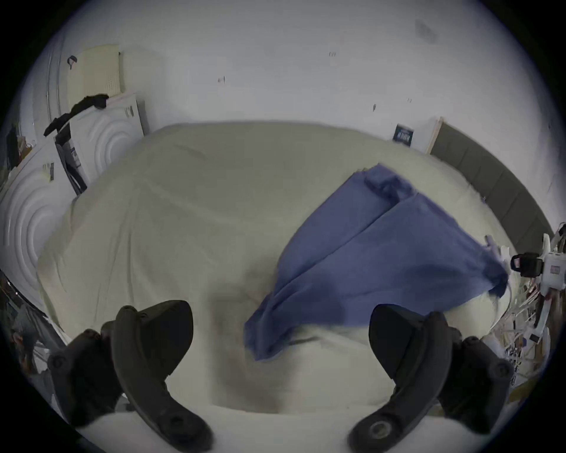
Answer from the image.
What's the depth to the point at (204, 144)? Roughly is fine. 53 cm
What is the depth value of the point at (333, 366)? Roughly is fine. 15 cm
Less than 10 cm from the camera: is that where the point at (420, 252) is? (yes/no) no
How far is the point at (204, 144) to the point at (420, 252)? Roughly is fine. 72 cm
Of the point at (287, 169) and the point at (311, 297), which one is farther from the camera? the point at (287, 169)
Compare the point at (146, 256) with the point at (298, 316): which one is closer to the camera? the point at (298, 316)
Give the 3D distance separating the point at (333, 366) and the point at (287, 169). Roughly is fine. 41 cm
